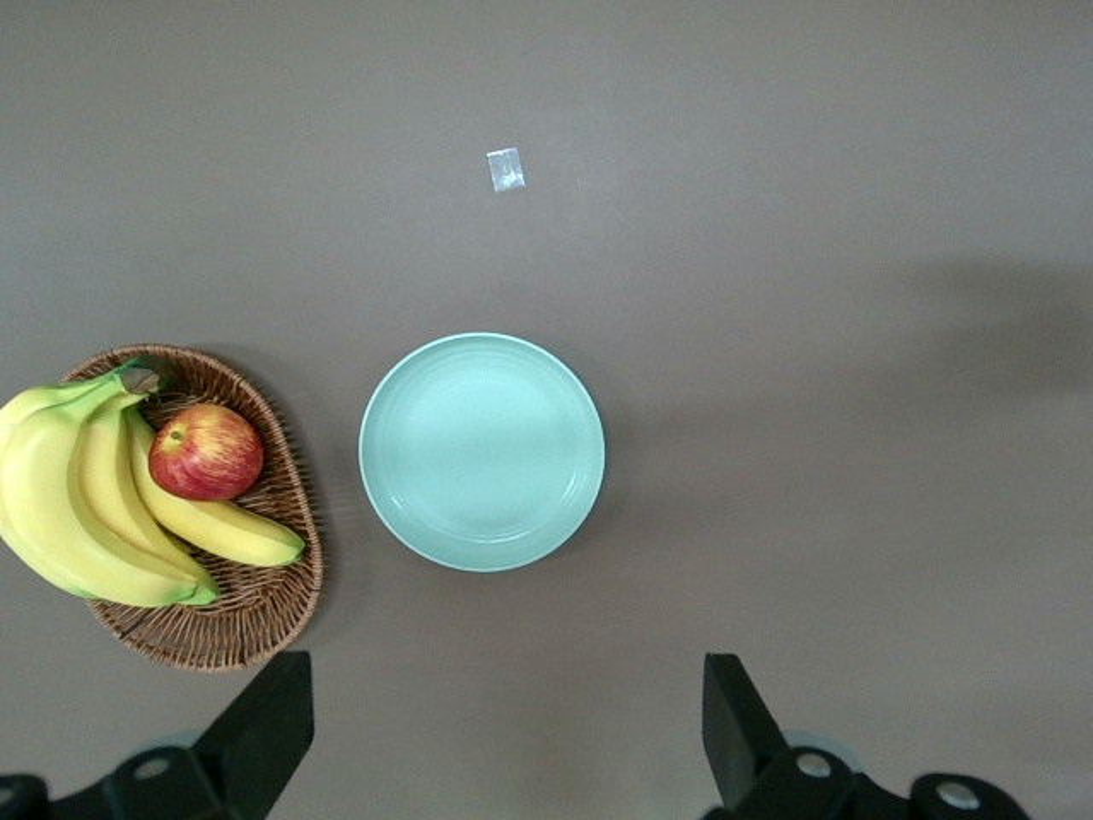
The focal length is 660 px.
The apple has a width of 7.5 cm.
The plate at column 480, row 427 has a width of 19.6 cm.
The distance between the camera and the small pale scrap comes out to 51.3 cm.
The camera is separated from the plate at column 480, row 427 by 54.6 cm.
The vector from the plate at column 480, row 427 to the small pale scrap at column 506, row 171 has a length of 20.3 cm.
